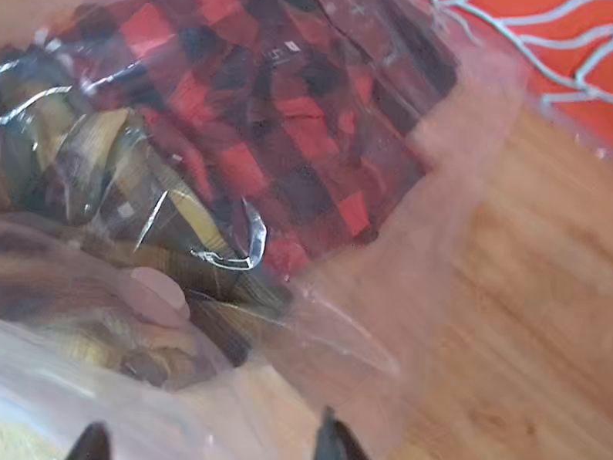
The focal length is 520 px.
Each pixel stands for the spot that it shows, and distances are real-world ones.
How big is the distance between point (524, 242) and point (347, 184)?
0.166m

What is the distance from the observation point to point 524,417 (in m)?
0.450

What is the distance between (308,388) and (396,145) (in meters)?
0.221

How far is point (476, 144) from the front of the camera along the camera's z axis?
1.733 feet

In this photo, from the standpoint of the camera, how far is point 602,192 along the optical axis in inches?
21.49

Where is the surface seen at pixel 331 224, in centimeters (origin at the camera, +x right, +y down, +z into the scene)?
(1.7, -0.7, 44.9)

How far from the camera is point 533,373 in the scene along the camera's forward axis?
0.465 meters

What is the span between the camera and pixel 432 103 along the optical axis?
530 millimetres

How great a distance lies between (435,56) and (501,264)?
0.671ft

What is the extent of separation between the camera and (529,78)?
0.573 meters

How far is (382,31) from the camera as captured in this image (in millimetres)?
538

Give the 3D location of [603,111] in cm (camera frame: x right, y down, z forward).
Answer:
(29.0, -11.5, 57.2)

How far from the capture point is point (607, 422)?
1.536 feet

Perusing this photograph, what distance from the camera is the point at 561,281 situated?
1.644 feet

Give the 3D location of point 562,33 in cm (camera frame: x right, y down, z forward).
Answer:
(24.2, -18.1, 53.7)

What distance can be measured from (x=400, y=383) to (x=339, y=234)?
0.115 metres

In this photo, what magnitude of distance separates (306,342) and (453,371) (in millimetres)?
117
